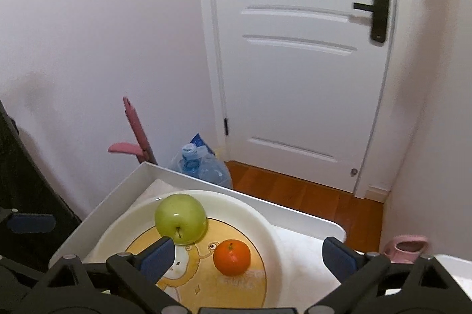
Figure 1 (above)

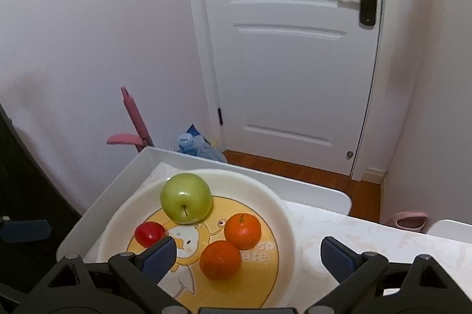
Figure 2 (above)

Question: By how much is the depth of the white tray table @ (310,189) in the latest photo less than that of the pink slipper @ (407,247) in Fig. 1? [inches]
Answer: 11.1 in

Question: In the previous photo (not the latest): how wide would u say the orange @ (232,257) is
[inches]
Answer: around 1.4 in

